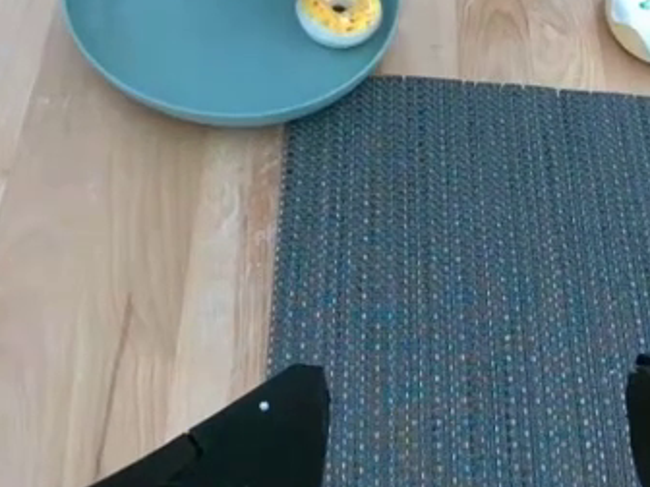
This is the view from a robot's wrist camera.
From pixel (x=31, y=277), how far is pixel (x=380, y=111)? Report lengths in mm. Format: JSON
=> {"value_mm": 196}
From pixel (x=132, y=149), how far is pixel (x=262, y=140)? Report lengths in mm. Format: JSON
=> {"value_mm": 66}
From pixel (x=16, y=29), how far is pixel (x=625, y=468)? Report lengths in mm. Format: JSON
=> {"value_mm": 395}
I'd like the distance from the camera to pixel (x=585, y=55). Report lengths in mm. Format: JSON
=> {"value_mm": 378}
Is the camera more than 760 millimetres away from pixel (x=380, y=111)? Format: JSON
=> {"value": false}
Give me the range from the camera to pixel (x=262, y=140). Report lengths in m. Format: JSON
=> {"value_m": 0.349}
